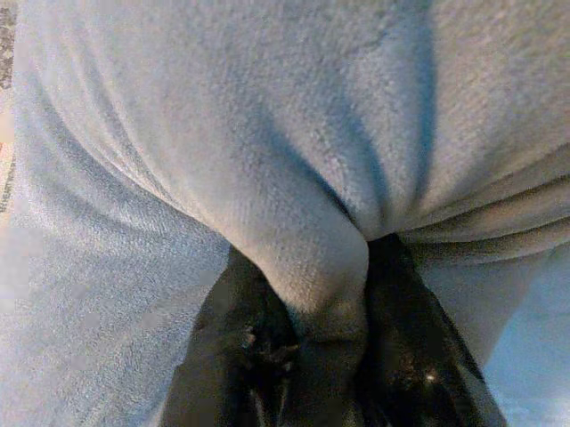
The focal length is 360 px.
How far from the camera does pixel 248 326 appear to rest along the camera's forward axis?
0.060 metres

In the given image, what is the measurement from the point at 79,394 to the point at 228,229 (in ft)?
0.246

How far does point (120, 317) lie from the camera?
104 mm

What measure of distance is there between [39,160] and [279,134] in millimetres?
98

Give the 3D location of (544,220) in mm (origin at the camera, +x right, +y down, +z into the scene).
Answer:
(53, 2, 73)

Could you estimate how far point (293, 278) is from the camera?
6.2cm

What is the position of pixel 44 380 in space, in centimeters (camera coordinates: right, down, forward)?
(-7.1, 5.0, 10.6)

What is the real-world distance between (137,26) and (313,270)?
0.163 feet

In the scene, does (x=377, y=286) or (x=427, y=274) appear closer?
(x=377, y=286)

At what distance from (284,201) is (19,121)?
0.357ft

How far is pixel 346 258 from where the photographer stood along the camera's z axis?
61mm

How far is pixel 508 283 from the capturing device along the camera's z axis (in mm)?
97

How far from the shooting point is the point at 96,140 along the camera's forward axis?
0.092 metres

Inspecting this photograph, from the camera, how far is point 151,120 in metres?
0.065

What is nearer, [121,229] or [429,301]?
[429,301]

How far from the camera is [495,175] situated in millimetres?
58

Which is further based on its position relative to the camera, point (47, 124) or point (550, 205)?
point (47, 124)

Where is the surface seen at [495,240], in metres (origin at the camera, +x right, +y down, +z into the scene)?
(0.051, 0.007, 0.086)

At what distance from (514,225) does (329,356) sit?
47 mm

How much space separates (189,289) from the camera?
100 mm
